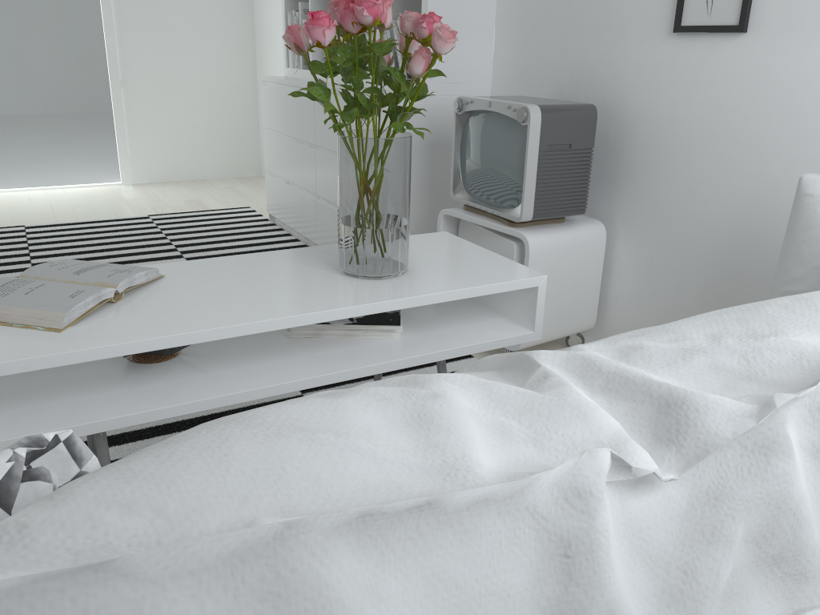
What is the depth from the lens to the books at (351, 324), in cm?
169.4
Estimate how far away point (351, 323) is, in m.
1.677
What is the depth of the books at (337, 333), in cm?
170.0
